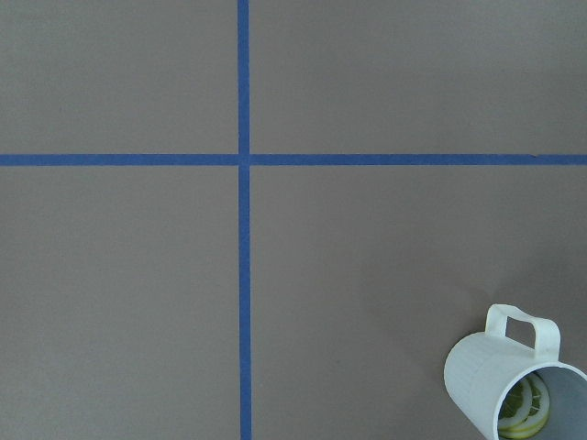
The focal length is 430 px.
| viewer distance to point column 476, row 364 | 34 cm |
| point column 313, row 96 z distance from camera | 38 cm |
| distance camera to point column 196, row 355 | 38 cm |
| 3D dist point column 196, row 355 to point column 514, row 396 | 27 cm |
| Euclidean point column 55, row 377–point column 502, row 299 | 41 cm |
